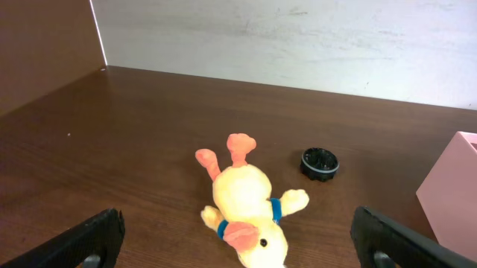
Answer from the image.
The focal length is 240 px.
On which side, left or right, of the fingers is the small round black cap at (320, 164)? right
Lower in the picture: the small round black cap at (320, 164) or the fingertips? the fingertips
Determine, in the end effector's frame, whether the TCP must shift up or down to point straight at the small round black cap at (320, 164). down
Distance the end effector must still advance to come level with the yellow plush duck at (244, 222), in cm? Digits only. 9.8
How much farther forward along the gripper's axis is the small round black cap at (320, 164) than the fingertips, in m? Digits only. 0.228
